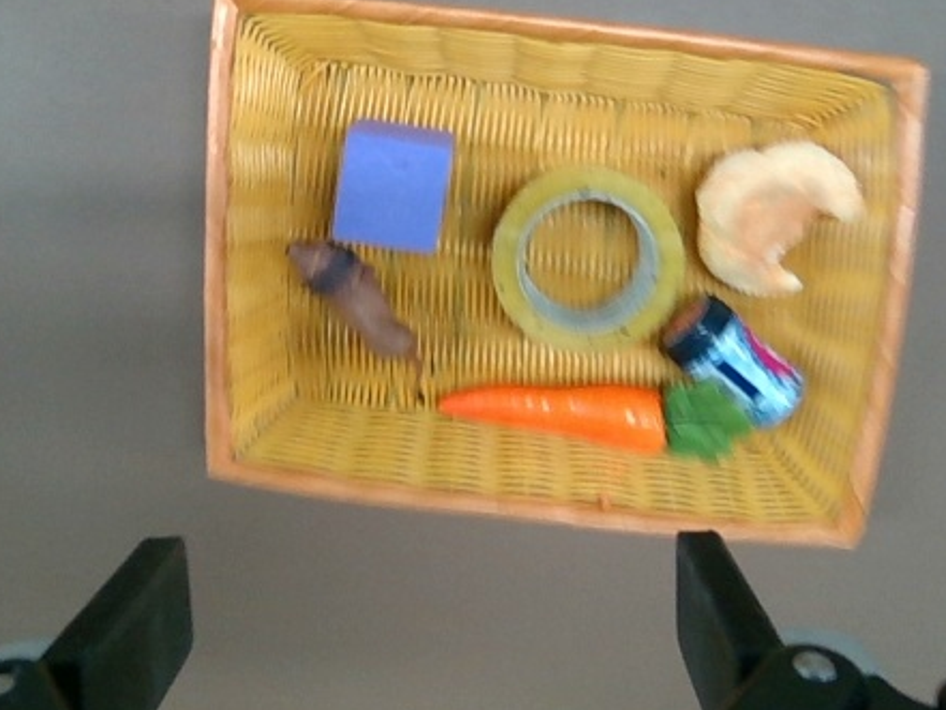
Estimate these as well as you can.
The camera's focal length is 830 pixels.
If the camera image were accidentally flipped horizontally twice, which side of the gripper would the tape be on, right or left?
right

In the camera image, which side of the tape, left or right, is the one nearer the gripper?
left

